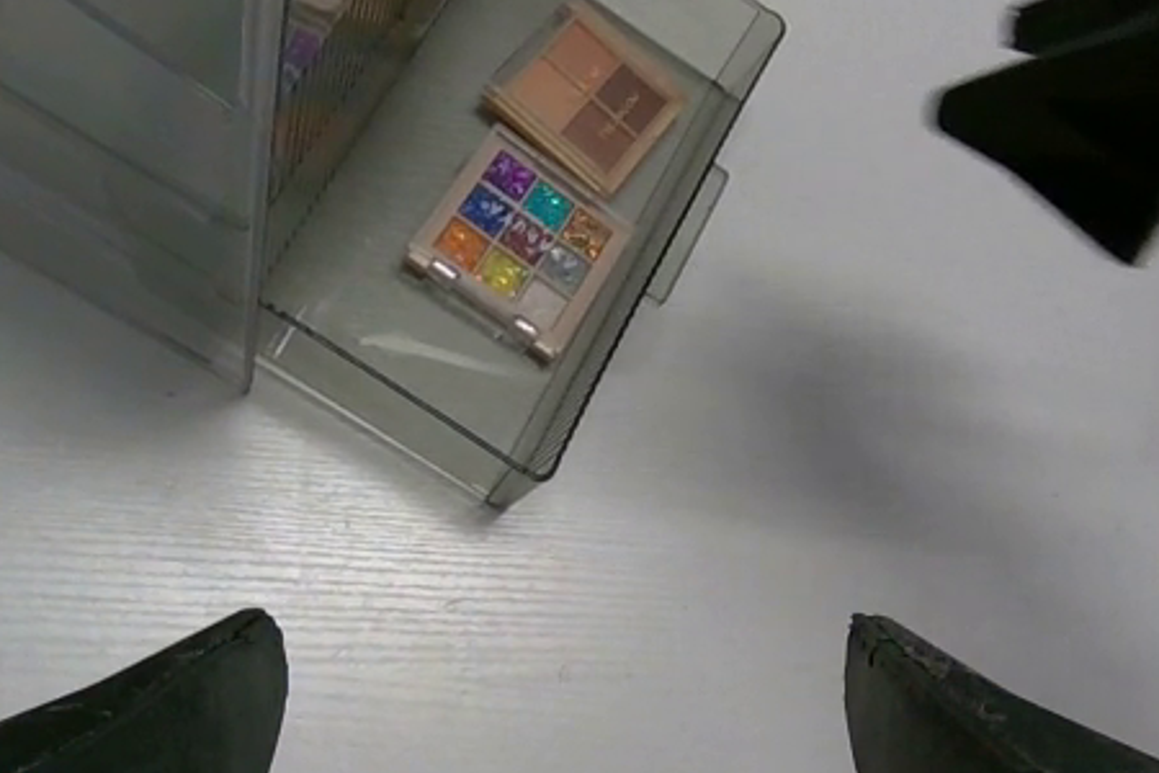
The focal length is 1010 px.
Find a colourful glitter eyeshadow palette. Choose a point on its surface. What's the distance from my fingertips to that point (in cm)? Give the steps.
Where the fingertips would meet: pixel (560, 636), depth ≈ 14.9 cm
Colourful glitter eyeshadow palette: pixel (526, 253), depth ≈ 40.4 cm
Forward = object depth - fingertip depth = 40.4 - 14.9 = 25.5 cm
Right of the fingertips ≈ -2.3 cm
Down from the fingertips ≈ -12.4 cm
Total distance = √(forward² + right² + down²) = √(25.5² + (-2.3)² + (-12.4)²) = 28.4 cm
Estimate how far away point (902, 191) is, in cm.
49.6
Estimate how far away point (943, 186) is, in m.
0.506
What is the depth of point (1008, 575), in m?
0.463
